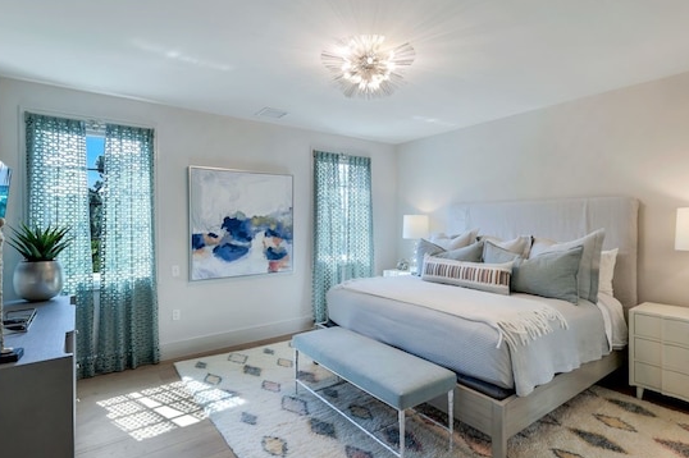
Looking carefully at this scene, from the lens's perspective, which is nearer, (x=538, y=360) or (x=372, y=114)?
(x=538, y=360)

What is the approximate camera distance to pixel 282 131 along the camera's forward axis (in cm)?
437

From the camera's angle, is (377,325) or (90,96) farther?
(90,96)

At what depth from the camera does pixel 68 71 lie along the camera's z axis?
2800mm

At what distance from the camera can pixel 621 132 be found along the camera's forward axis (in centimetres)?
314

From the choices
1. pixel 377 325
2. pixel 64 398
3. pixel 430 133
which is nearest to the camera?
pixel 64 398

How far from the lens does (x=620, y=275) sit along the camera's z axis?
10.1 ft

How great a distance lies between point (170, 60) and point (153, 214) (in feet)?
5.03

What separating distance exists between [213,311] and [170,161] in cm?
165

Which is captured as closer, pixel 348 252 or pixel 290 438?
pixel 290 438

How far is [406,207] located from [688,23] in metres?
3.54

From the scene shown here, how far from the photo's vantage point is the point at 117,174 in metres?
3.35

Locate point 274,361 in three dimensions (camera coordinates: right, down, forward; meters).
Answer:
(-0.69, 1.31, 3.55)

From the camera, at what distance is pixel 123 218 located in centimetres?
337

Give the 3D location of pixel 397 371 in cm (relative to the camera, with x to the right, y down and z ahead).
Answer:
(31, 83, 208)

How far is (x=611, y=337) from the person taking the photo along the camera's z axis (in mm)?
2727

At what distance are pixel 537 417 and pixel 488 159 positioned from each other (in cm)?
289

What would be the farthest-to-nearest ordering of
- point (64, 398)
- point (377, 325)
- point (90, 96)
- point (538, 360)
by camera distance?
point (90, 96), point (377, 325), point (538, 360), point (64, 398)

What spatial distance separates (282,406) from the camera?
270 cm

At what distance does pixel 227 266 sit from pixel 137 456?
6.71ft

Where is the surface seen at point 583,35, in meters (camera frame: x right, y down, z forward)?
(1.52, -1.23, 2.20)

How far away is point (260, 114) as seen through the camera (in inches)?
155

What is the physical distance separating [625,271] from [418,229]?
2.24m
